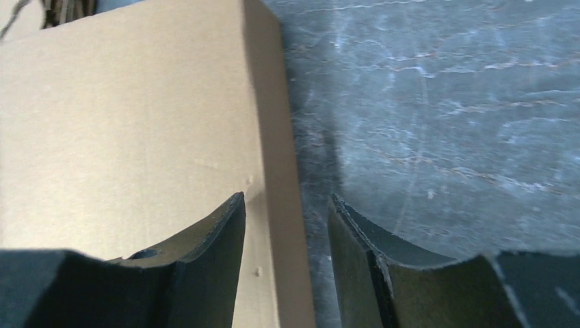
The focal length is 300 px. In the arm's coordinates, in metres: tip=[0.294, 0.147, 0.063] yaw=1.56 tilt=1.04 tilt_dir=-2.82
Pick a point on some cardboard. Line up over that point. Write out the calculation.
Cardboard: at (146, 126)
Spot straight below the gripper: (327, 195)
Error right in the picture ~ -0.081 m
Error up in the picture ~ 0.041 m
Picture right, in the arm's axes = (cos(yaw), sin(yaw)) = (cos(1.56), sin(1.56)) = (0.011, 1.000)
Picture up, in the arm's axes = (-sin(yaw), cos(yaw)) = (-1.000, 0.011)
Move = error right * picture right + error up * picture up = -0.081 * (0.011, 1.000) + 0.041 * (-1.000, 0.011) = (-0.042, -0.081) m
Target = tip + move = (0.294, 0.147) + (-0.042, -0.081) = (0.252, 0.066) m
Length of the move = sqrt((-0.042)**2 + (-0.081)**2) = 0.091 m
Already lined up (within 0.02 m)? 0.091 >= 0.02, so no
